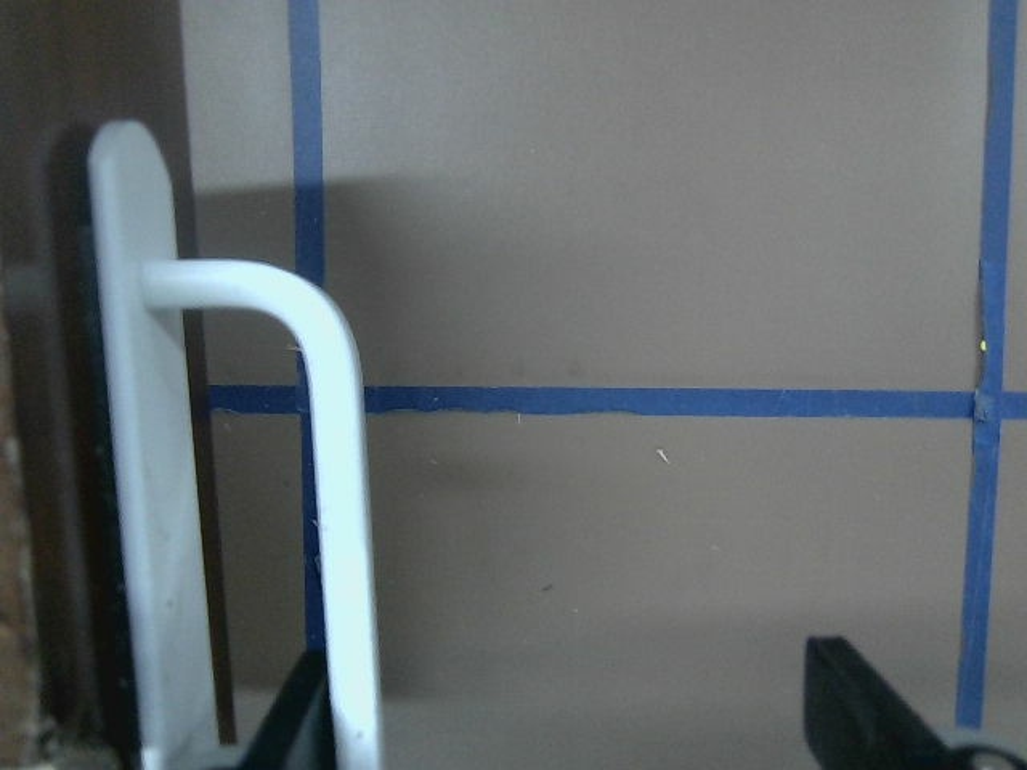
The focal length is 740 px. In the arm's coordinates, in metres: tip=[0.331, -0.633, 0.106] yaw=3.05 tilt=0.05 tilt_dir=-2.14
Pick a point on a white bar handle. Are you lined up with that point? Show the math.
White bar handle: at (340, 480)
Where the gripper would land: (544, 536)
Offset right in the picture ≈ -0.047 m
Offset up in the picture ≈ 0.041 m
Picture right, in the arm's axes = (cos(yaw), sin(yaw)) = (cos(3.05), sin(3.05)) = (-0.996, 0.091)
Picture up, in the arm's axes = (-sin(yaw), cos(yaw)) = (-0.091, -0.996)
Move = offset right · picture right + offset up · picture up = -0.047 · (-0.996, 0.091) + 0.041 · (-0.091, -0.996) = (0.043, -0.045) m
Target = tip + move = (0.331, -0.633) + (0.043, -0.045) = (0.374, -0.678) m
Length of the move = √(0.043² + (-0.045)²) = 0.062 m
Lined up (within 0.02 m)? 0.062 ≥ 0.02, so no
